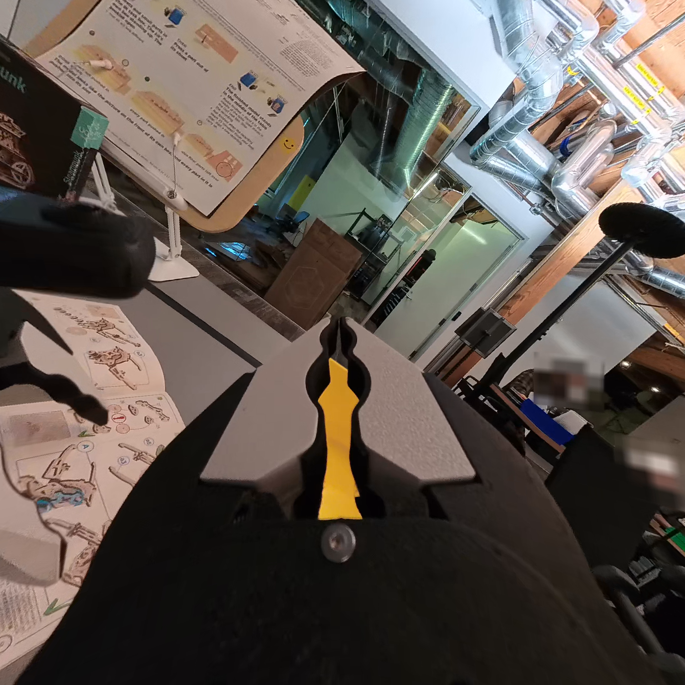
Relative to the camera, the spot at pixel (x=648, y=543) sits at a depth of 9.1 ft.
The Euclidean distance from the spot at pixel (x=648, y=543) to the spot at pixel (x=243, y=289) measures 15.1 ft.
From where the picture was taken, the spot at pixel (x=145, y=219) is about 0.4 ft away.
From the viewpoint of this photo, the spot at pixel (x=115, y=103) is 1.3 ft away.
Given the spot at pixel (x=604, y=62) and the spot at pixel (x=255, y=427), the farther one from the lens is the spot at pixel (x=604, y=62).
From the lens, the spot at pixel (x=406, y=78) is about 11.6 ft away.
The estimated depth of the spot at pixel (x=243, y=289) from the camera is 9.2 ft.
